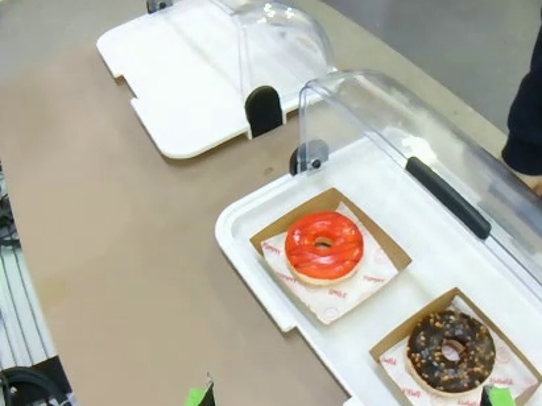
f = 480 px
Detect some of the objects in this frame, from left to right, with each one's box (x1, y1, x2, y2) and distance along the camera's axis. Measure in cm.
red frosted donut: [285, 211, 364, 285]; 53.9 cm
chocolate frosted donut: [407, 310, 496, 394]; 47.7 cm

